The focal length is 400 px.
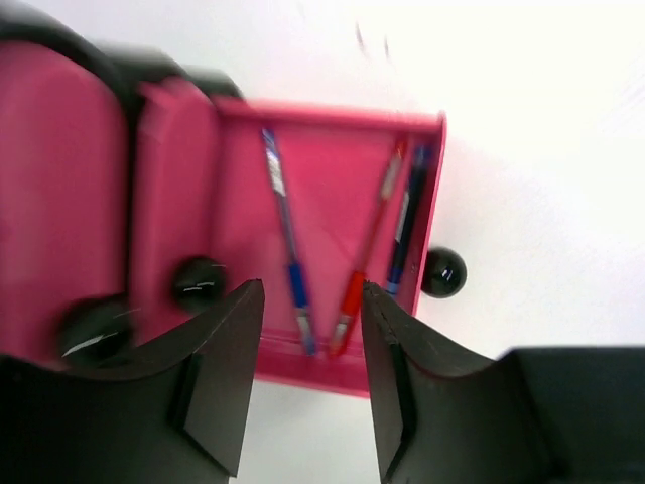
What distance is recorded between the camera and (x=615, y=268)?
0.24 m

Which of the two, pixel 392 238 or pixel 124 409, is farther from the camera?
pixel 392 238

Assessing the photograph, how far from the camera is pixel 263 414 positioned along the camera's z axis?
0.32 m

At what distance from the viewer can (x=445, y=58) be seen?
227mm

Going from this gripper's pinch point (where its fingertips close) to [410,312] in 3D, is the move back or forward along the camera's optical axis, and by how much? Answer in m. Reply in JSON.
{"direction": "forward", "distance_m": 0.073}

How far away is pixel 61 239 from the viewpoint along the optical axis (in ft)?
0.42

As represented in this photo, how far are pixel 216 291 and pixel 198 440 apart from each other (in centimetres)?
11.3

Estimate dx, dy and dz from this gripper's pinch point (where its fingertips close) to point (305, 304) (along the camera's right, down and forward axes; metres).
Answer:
(-0.007, 0.024, 0.123)

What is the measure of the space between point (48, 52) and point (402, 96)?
0.592 feet

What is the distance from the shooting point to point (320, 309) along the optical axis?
0.895 ft

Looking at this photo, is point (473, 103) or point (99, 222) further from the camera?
point (473, 103)

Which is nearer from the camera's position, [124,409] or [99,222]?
[124,409]

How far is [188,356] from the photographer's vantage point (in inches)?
3.13

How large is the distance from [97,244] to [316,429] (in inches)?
9.25

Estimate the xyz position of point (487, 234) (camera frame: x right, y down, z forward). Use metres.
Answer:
(0.101, -0.005, 0.247)

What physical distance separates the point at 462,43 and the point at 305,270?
16.7cm

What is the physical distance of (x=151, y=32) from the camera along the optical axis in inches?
10.13

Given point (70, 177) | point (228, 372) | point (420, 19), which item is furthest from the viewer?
point (420, 19)

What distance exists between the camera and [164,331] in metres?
0.19

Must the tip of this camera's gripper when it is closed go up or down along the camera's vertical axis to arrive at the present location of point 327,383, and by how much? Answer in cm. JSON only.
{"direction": "down", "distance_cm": 7.3}

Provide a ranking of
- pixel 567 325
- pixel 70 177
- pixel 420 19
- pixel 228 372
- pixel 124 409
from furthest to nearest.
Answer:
pixel 567 325
pixel 420 19
pixel 70 177
pixel 228 372
pixel 124 409

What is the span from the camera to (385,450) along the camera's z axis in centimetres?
9.6

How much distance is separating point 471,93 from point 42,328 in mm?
234

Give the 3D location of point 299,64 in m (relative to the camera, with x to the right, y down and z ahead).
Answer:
(-0.016, -0.111, 0.244)

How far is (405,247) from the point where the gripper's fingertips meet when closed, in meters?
0.11

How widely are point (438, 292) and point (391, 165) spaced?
0.265 ft

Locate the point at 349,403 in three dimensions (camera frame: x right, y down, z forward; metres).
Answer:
(0.017, 0.122, 0.298)
